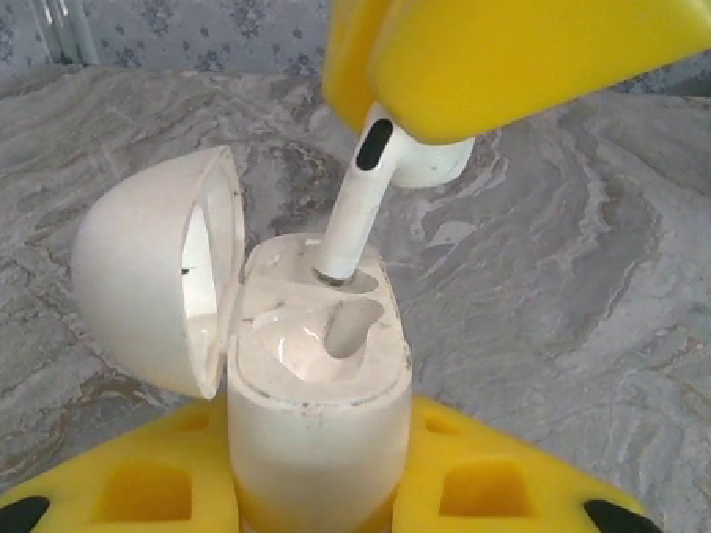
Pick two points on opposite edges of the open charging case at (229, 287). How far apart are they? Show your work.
Actual span ~ 4.6 cm
Endpoints: (135, 175), (394, 485)
Span in pixels = sqrt((394 - 135)**2 + (485 - 175)**2) = 404 px
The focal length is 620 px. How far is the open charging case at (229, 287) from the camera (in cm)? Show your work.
Depth = focal length * actual span / span in pixels = 620 * 4.6 / 404 = 7.1 cm
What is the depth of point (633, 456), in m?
0.261
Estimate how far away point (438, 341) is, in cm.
32.2
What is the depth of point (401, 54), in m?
0.077
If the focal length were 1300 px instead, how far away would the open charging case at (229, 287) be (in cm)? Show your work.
Depth = focal length * actual span / span in pixels = 1300 * 4.6 / 404 = 14.8 cm
